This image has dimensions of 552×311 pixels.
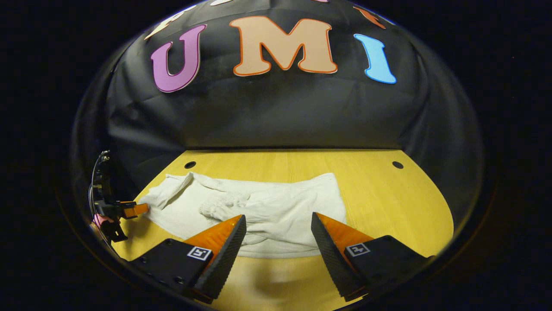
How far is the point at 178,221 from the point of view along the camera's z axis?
0.272m

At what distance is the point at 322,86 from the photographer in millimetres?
416

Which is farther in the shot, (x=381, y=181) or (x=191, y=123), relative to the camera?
(x=191, y=123)

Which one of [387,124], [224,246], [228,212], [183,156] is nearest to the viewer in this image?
[224,246]

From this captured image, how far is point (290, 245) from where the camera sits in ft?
0.735

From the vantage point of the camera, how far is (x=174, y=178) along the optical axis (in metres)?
0.443

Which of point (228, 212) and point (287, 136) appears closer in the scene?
point (228, 212)

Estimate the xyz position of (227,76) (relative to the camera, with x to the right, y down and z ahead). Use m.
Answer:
(-0.181, -0.349, 0.404)

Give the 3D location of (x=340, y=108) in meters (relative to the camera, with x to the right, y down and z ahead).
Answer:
(0.246, -0.220, 0.459)

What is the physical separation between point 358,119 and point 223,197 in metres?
0.582

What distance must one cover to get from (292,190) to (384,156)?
50.5cm

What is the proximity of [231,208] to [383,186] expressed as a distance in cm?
46.9

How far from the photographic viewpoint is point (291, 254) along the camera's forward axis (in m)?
0.208

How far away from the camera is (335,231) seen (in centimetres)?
10.2

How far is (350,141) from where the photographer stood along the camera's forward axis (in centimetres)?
54.5

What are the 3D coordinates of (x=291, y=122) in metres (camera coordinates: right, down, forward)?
(0.060, -0.161, 0.525)

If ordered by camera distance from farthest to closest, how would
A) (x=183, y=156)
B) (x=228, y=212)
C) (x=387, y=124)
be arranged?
(x=183, y=156) > (x=387, y=124) > (x=228, y=212)

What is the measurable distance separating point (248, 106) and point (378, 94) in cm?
53.7

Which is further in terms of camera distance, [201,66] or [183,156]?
[183,156]

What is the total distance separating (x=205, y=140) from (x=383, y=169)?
0.808 m

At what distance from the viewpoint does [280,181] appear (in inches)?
16.49

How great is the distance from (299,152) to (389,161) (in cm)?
43.3

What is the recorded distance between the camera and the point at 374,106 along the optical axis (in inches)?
16.65
